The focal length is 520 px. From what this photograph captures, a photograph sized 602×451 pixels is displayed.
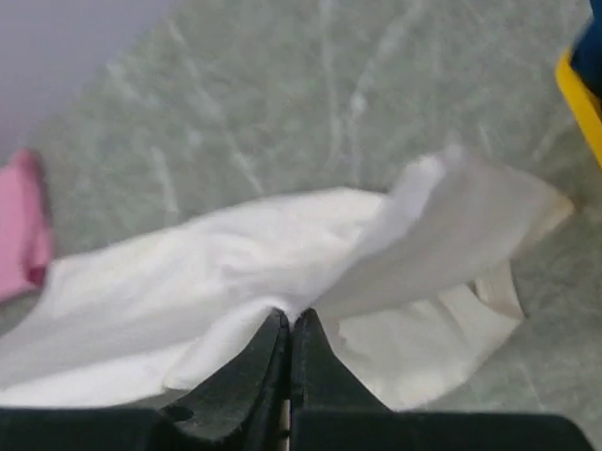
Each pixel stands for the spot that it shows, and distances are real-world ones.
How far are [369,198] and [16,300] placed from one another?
621 millimetres

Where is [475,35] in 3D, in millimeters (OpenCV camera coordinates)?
(151, -163, 449)

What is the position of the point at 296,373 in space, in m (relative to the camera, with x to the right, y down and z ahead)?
(-0.001, 0.028, 0.095)

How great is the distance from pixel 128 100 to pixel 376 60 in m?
0.37

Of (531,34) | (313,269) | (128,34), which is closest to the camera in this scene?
(531,34)

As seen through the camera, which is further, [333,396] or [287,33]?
[287,33]

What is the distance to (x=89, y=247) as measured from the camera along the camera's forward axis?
71.3cm

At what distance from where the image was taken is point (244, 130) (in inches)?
22.94

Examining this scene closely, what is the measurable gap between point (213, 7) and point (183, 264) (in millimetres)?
312

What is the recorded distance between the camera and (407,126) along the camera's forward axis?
18.63 inches

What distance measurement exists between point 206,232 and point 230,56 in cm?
20.6

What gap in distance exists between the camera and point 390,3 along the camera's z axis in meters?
0.50

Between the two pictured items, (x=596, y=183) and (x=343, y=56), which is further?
(x=343, y=56)

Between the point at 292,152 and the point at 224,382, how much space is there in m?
0.46

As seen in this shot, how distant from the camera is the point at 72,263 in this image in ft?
2.35

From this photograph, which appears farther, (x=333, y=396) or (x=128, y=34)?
(x=128, y=34)

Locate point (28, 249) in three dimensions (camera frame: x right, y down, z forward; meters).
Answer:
(-0.398, 0.035, 0.754)

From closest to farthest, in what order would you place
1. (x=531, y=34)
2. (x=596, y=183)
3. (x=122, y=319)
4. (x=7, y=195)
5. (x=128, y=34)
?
(x=596, y=183)
(x=531, y=34)
(x=122, y=319)
(x=128, y=34)
(x=7, y=195)

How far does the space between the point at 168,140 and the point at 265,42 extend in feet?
0.57

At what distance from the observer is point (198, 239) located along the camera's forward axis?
58.6cm

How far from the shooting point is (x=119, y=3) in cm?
66.9

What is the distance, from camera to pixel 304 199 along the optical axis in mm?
515

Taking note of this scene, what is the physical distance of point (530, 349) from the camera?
38.9 cm
